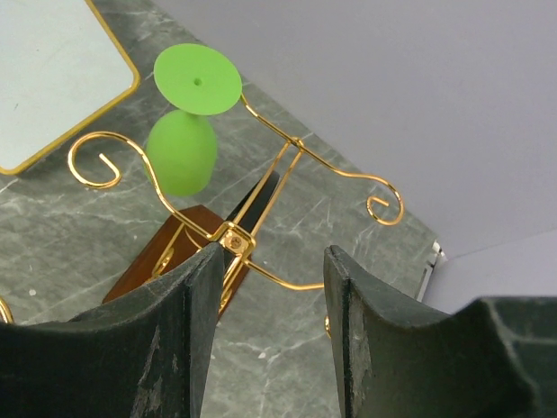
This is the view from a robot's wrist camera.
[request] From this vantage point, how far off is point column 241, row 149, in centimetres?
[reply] 60
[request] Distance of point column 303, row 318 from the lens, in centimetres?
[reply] 54
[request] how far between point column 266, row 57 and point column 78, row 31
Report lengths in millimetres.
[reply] 286
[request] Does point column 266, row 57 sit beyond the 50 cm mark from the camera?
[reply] yes
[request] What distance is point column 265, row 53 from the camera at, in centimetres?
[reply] 60
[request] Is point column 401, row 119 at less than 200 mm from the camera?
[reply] no
